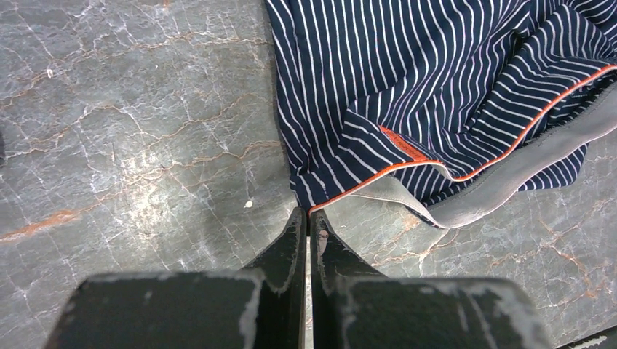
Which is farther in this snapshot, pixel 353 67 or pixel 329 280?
pixel 353 67

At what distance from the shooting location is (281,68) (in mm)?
167

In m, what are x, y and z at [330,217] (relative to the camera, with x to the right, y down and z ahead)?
(0.010, 0.025, 0.187)

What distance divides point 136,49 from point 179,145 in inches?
1.91

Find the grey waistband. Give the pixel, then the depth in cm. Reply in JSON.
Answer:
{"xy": [509, 182], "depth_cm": 20.3}

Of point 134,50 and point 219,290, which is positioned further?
point 134,50

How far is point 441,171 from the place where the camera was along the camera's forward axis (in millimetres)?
182

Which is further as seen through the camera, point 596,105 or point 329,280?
point 596,105

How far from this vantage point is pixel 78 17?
0.138 m

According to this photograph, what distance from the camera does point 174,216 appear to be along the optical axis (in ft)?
0.523

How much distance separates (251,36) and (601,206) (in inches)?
12.48

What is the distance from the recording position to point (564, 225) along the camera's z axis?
0.256 m

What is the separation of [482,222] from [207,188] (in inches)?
7.49

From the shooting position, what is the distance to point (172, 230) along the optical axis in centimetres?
16.0

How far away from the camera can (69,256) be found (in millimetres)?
146

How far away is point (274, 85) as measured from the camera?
0.554 ft

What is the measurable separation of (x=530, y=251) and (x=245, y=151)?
0.234 m

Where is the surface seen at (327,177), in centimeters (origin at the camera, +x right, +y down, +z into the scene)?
(0.7, 0.1, 15.3)
